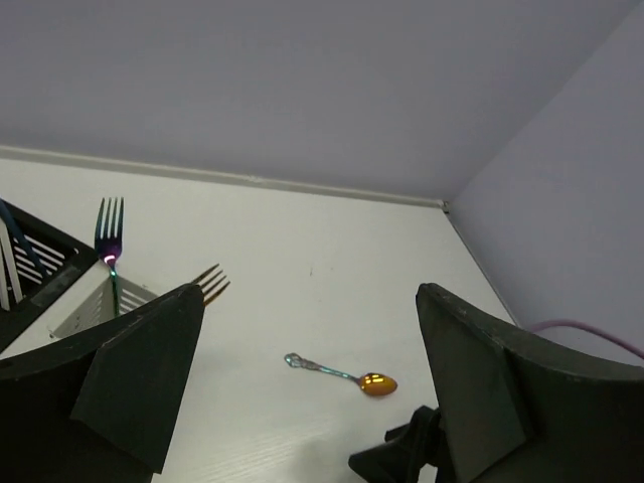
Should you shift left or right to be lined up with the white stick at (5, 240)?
My answer: left.
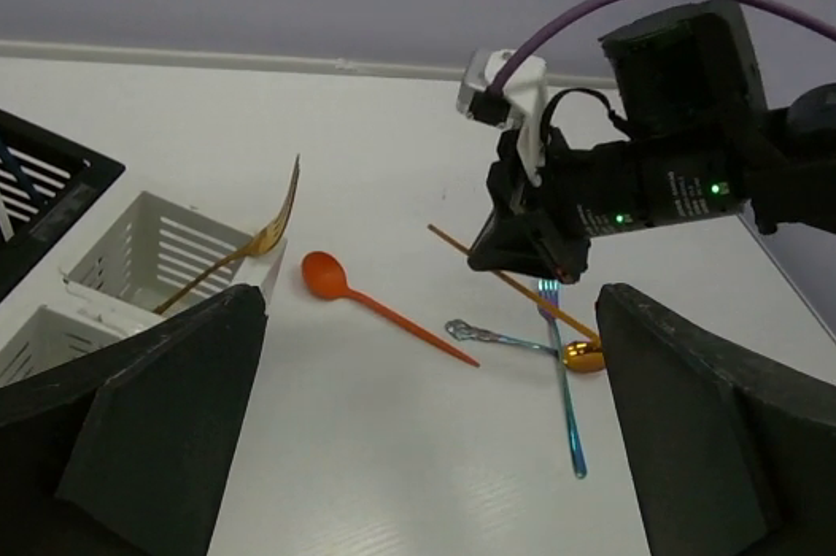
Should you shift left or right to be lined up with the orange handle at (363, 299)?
My answer: left.
